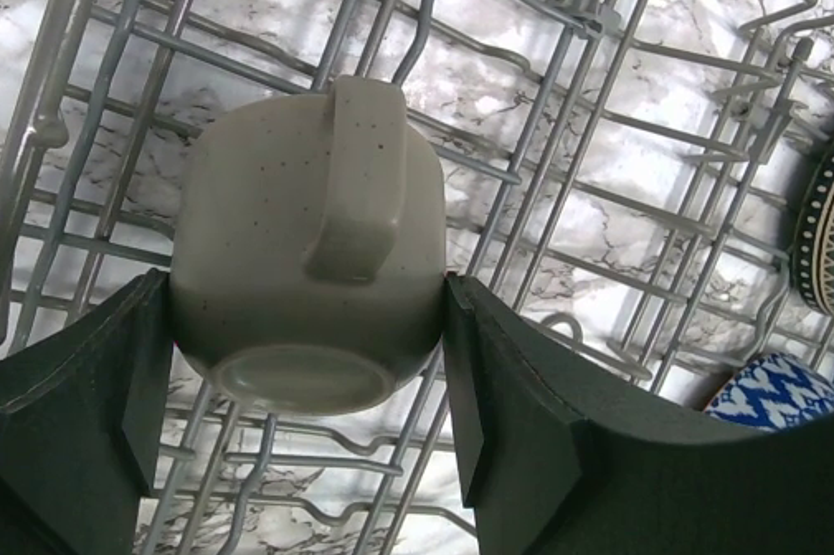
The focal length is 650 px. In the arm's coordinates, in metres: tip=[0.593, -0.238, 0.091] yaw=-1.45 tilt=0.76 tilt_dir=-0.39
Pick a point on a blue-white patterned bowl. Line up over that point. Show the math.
Blue-white patterned bowl: at (775, 395)
Where the gripper would land: (310, 291)
Error right in the image ≈ 0.252 m
Error up in the image ≈ -0.103 m
Image right, in the arm's axes = (cos(yaw), sin(yaw)) = (cos(-1.45), sin(-1.45)) = (0.121, -0.993)
Image up, in the arm's axes = (-sin(yaw), cos(yaw)) = (0.993, 0.121)
Move = error right · image right + error up · image up = 0.252 · (0.121, -0.993) + (-0.103) · (0.993, 0.121) = (-0.072, -0.263) m
New position = tip + move = (0.593, -0.238) + (-0.072, -0.263) = (0.521, -0.501) m
Distance to move = √((-0.072)² + (-0.263)²) = 0.273 m
Lined up before moving (within 0.02 m)? 0.273 ≥ 0.02, so no
